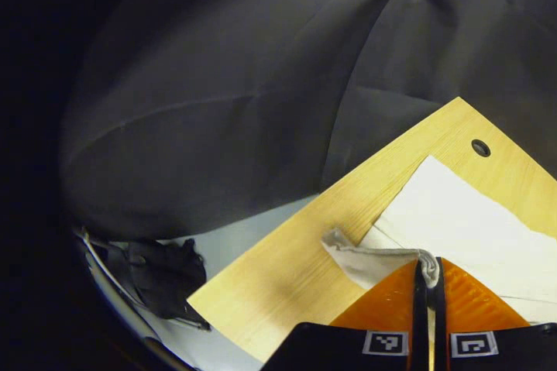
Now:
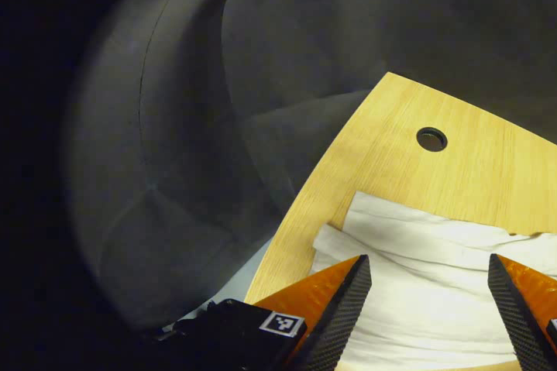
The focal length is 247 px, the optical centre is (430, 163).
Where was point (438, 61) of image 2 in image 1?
[500, 99]
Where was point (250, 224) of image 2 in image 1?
[283, 178]
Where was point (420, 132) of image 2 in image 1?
[473, 141]
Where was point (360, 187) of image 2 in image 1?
[431, 155]
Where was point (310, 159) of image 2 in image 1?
[372, 141]
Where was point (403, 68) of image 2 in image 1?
[470, 97]
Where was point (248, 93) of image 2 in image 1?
[367, 69]
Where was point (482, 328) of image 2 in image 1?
[489, 279]
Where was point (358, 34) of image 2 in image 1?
[455, 63]
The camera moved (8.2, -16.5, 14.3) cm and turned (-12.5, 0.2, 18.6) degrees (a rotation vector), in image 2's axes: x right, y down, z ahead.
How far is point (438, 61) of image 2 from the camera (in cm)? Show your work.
Match in image 1: (500, 99)
Lens distortion: too large to triangulate
Depth ≈ 46.7 cm
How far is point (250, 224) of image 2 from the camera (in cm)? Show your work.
Match in image 1: (283, 178)
Lens distortion: too large to triangulate
Depth ≈ 62.7 cm
